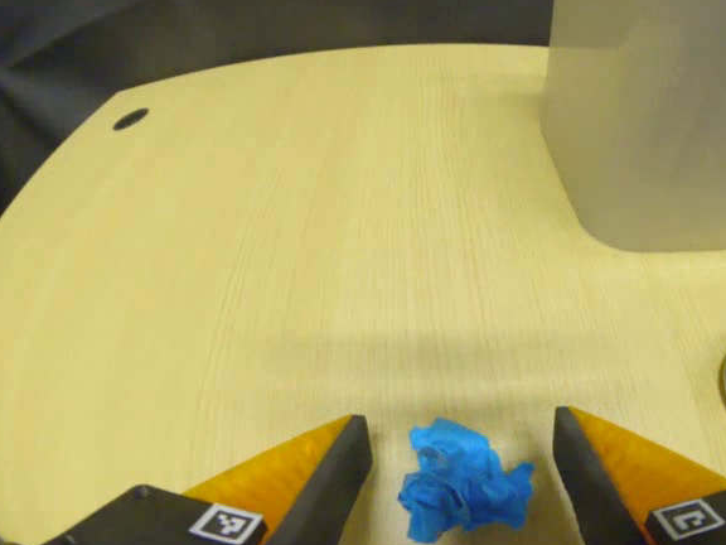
measured distance the table at column 256, row 264 to the bin at column 703, row 75 (centimetres)	27.1
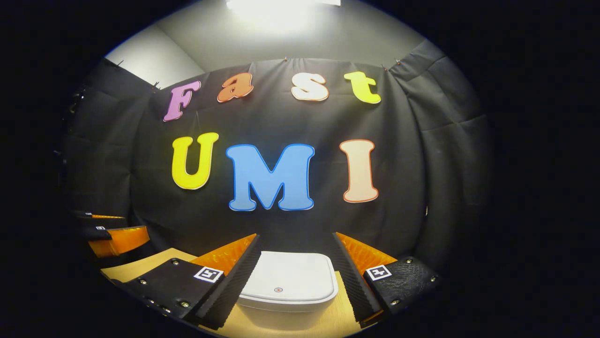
measured distance the spot at pixel column 368, row 74 to the spot at pixel column 209, row 127 (centimetres)	95.9
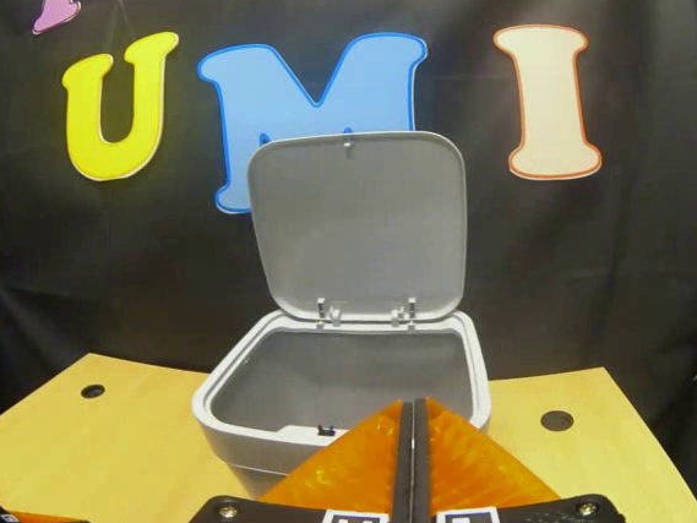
measured distance the raised lid at column 355, row 223 to the spot at pixel column 678, row 270 (centimetres)	62.1
